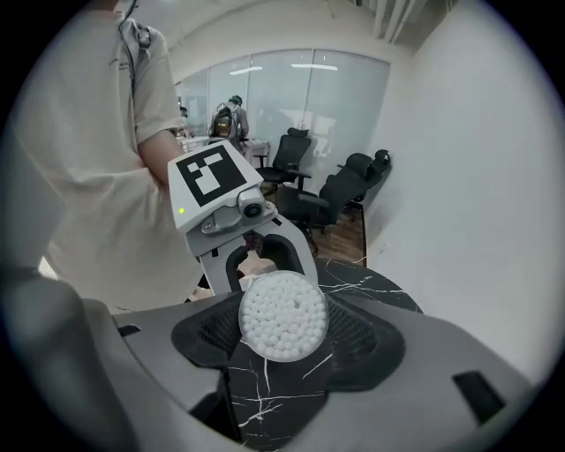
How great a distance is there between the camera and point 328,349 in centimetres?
26.9

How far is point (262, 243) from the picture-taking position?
151 mm

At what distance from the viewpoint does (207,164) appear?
118mm

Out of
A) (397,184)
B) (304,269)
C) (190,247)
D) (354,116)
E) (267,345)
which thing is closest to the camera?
(267,345)

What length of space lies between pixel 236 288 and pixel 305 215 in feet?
3.42

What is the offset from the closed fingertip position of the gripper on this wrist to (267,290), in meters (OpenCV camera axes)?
(-0.005, -0.012, -0.026)

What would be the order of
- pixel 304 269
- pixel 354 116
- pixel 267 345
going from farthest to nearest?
pixel 354 116 → pixel 304 269 → pixel 267 345

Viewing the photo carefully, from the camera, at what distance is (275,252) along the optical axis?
16.3 cm

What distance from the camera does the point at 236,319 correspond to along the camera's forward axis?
0.07m

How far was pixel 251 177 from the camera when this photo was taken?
13.3 cm

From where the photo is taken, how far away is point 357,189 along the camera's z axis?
1.05m

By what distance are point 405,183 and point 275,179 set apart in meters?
1.46

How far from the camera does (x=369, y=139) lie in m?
1.58

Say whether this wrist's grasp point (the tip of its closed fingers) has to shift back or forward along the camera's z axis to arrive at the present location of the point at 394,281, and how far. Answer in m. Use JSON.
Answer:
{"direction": "forward", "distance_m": 0.623}

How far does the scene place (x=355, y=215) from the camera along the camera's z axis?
212.5 cm

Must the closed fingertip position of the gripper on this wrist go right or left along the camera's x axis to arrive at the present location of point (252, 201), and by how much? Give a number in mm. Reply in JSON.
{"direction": "left", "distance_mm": 25}

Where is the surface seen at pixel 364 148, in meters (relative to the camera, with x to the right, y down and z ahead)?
(1.193, -1.190, 1.698)

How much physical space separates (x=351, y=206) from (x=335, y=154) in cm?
96.4

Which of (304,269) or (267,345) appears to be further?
(304,269)

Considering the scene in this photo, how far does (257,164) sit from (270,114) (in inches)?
37.37

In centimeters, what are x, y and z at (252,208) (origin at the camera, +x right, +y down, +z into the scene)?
(-3.3, -1.8, 13.0)

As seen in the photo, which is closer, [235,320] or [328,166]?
[235,320]

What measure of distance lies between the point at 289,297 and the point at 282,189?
4.567 ft

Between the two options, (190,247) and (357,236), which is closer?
(190,247)

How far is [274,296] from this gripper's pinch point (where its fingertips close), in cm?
2.9

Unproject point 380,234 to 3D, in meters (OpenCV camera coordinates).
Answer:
(0.981, 0.077, 1.211)

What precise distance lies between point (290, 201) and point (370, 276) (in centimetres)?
92.7
